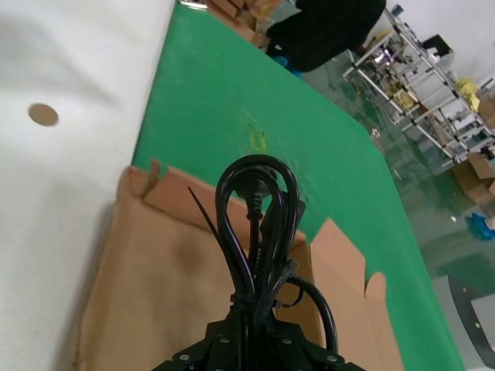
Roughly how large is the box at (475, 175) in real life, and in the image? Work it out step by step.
Physical size ≈ 60.2 cm
Edges: (465, 161), (492, 199)
Apparent size = √((492 − 465)² + (199 − 161)²) = 47 px
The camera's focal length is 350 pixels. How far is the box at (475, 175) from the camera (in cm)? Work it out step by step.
Depth = focal length × physical size / apparent size = 350 × 60.2 / 47 = 448.3 cm
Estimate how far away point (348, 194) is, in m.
0.628
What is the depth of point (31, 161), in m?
0.294
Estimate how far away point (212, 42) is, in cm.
61.5
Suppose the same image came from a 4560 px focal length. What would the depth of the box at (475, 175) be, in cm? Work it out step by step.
Depth = focal length × physical size / apparent size = 4560 × 60.2 / 47 = 5840.7 cm
